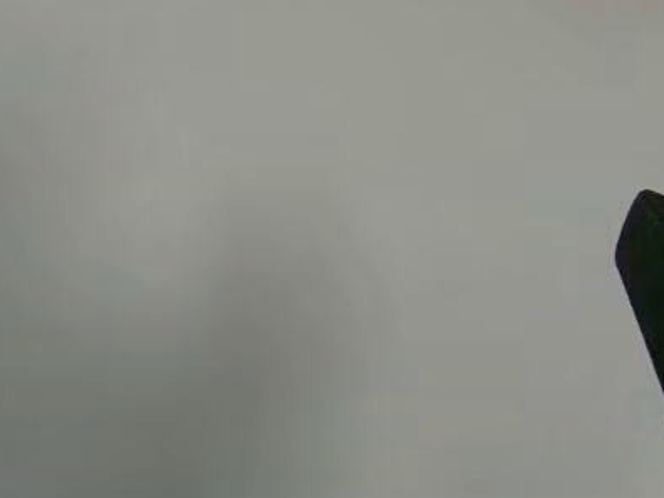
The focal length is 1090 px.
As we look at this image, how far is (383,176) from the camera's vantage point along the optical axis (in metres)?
0.27

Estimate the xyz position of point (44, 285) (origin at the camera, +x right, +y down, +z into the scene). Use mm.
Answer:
(-72, 9, 265)

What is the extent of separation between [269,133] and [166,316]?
53 mm

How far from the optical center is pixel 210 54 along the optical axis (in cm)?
28.2

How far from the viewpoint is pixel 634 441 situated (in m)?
0.25

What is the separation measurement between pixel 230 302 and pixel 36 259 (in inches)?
2.01

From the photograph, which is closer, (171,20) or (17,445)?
(17,445)

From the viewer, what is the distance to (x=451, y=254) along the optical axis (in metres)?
0.27

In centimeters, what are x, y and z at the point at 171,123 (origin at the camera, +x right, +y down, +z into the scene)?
(-4.2, -3.2, 27.7)

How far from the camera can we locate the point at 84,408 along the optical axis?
0.26m

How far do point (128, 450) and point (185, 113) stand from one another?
3.41 inches

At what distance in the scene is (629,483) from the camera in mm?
250

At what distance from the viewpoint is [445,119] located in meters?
0.28

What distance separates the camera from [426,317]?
0.26 metres

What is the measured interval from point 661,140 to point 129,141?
0.13 m

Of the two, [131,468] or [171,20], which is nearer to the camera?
[131,468]
